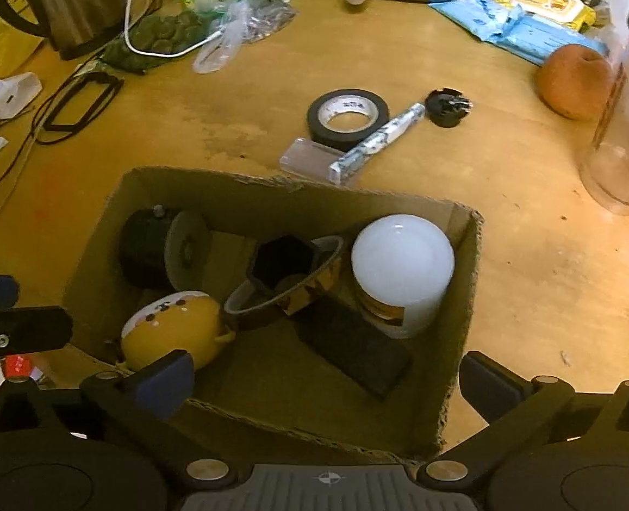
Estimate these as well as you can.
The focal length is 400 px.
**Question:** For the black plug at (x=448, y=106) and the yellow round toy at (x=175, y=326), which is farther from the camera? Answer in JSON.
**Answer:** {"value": "black plug"}

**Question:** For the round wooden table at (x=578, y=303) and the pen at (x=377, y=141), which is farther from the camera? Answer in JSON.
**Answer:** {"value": "pen"}

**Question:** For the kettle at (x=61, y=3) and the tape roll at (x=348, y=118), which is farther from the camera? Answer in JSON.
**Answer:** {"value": "kettle"}

